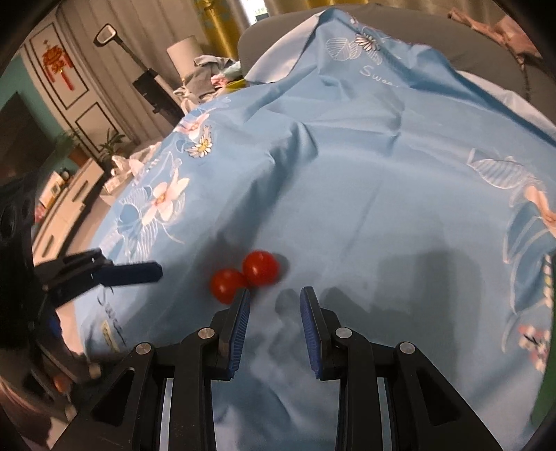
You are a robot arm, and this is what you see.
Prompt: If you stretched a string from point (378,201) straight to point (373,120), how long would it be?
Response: 10.0 cm.

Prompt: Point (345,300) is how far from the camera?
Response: 13.9 cm.

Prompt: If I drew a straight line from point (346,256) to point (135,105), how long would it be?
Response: 206.8 cm.

